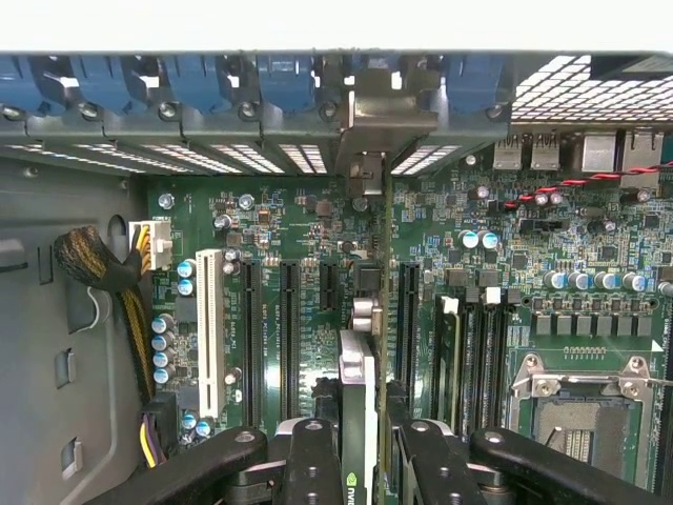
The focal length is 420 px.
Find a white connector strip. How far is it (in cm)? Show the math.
Location: (210, 331)
Opposite edges: (209, 249), (211, 418)
Size in pixels = sqrt((211 - 209)**2 + (418 - 249)**2) = 169 px
Physical size ~ 8.7 cm
Depth = focal length * physical size / size in pixels = 420 * 8.7 / 169 = 21.6 cm
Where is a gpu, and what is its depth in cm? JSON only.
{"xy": [359, 405], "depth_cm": 13.1}
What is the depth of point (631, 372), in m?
0.219
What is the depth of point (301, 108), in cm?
9.8
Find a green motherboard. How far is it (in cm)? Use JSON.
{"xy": [305, 221], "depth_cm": 21.5}
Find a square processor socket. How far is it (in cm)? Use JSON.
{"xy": [573, 405], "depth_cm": 22.0}
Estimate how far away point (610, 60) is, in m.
0.080
